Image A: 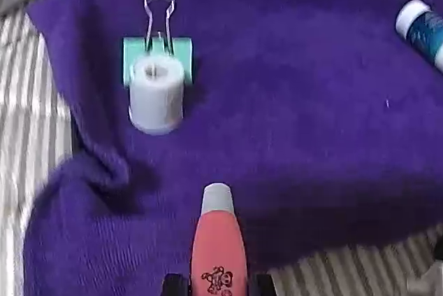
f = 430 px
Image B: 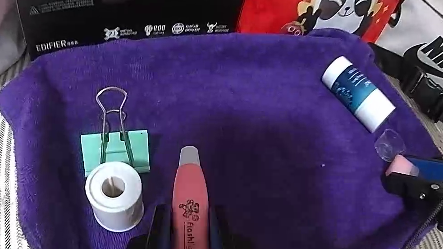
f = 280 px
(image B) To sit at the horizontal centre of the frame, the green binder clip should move right.
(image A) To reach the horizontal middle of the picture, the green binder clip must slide right.
